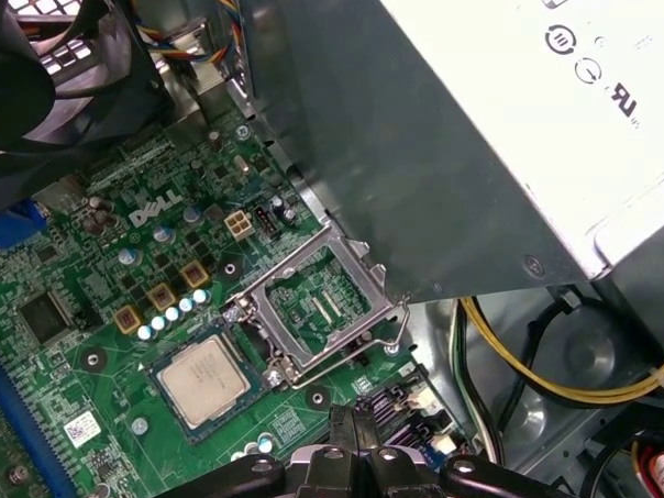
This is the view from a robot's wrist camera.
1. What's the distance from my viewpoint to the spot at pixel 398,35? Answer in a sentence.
It's roughly 8.7 cm from the lens.
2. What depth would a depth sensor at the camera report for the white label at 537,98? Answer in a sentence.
It's 8.5 cm away.
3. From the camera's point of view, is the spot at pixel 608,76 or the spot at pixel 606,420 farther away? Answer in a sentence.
The spot at pixel 606,420 is the more distant one.
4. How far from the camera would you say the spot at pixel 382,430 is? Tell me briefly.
Looks like 20.5 cm.
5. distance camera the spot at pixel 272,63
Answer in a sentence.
I'd say 16.7 cm.
